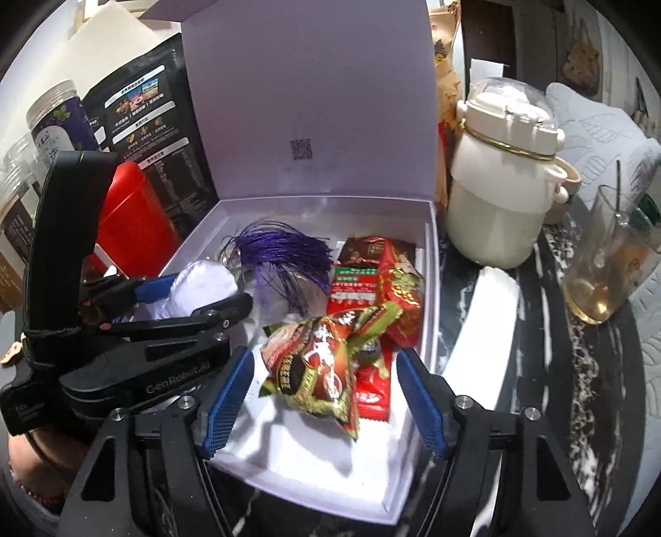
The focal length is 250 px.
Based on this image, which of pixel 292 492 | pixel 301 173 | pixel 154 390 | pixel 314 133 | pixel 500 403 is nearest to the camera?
pixel 154 390

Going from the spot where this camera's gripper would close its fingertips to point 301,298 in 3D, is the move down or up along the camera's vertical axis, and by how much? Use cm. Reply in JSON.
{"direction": "up", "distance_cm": 2.5}

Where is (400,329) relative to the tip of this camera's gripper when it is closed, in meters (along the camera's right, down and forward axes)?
(0.045, -0.007, 0.022)

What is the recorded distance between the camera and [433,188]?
183 millimetres

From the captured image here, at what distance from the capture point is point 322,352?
11.5 centimetres

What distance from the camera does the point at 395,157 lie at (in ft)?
0.577

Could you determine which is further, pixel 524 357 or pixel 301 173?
pixel 301 173

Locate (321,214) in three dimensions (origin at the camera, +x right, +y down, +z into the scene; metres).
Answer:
(-0.004, -0.064, 0.234)

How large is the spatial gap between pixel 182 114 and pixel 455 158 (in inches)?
10.69

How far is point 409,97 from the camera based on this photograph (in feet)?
0.457

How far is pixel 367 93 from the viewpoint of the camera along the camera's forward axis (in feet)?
0.479

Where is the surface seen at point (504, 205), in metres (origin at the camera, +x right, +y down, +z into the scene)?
(0.129, -0.056, 0.145)

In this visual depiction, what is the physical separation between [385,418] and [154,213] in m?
0.261

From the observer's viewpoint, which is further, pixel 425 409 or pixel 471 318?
pixel 471 318

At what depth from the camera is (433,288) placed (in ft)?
0.484

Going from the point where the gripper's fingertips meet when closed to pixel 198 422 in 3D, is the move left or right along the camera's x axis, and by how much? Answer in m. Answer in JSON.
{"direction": "left", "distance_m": 0.042}

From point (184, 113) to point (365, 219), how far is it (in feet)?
0.745

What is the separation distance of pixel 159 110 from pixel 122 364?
0.263m

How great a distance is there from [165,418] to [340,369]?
77mm

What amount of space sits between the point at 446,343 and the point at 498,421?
111 mm

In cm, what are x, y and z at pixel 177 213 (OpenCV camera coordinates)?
(-17.8, -8.3, 26.1)

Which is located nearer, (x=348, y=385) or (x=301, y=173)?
(x=348, y=385)

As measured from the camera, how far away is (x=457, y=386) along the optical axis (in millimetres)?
131

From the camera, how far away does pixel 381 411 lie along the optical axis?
0.467 feet

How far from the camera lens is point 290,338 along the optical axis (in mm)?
142

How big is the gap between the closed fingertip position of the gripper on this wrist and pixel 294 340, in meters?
0.020

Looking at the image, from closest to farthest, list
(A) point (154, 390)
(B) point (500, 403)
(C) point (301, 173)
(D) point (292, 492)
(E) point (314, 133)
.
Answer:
(A) point (154, 390)
(D) point (292, 492)
(B) point (500, 403)
(E) point (314, 133)
(C) point (301, 173)
